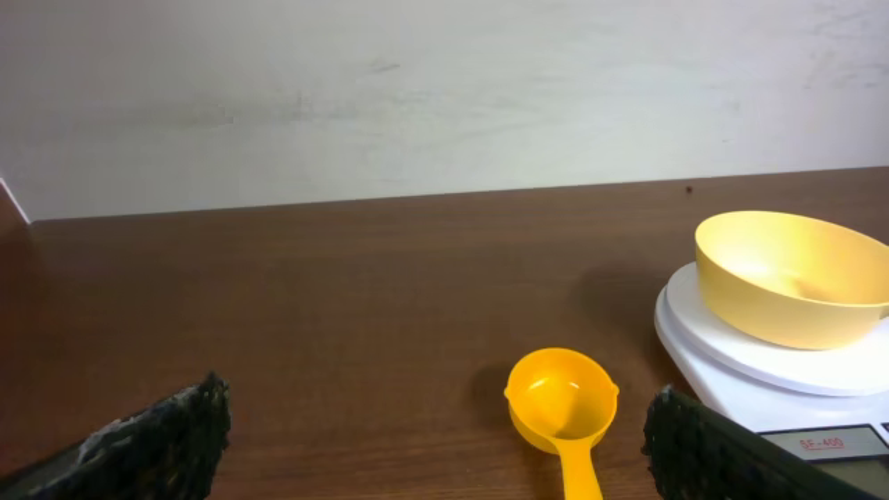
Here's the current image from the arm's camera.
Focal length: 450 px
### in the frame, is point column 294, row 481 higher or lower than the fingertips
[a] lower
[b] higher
[a]

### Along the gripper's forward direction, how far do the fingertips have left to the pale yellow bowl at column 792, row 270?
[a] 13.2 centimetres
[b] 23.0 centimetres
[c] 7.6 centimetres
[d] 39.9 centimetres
[b]

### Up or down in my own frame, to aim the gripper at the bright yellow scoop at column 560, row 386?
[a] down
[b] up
[a]

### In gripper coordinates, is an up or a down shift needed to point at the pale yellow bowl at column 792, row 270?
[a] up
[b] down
[b]

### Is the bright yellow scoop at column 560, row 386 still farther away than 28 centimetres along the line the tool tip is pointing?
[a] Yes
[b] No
[b]

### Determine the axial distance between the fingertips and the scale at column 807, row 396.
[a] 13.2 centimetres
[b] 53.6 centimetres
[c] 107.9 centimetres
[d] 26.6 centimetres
[a]

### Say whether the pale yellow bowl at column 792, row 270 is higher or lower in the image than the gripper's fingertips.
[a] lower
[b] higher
[b]

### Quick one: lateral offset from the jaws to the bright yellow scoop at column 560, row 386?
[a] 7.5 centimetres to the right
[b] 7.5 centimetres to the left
[a]

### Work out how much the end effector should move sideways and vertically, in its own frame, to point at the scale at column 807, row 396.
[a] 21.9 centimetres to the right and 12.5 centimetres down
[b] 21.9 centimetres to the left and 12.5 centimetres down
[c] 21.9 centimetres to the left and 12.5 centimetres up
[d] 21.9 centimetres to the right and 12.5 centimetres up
[a]

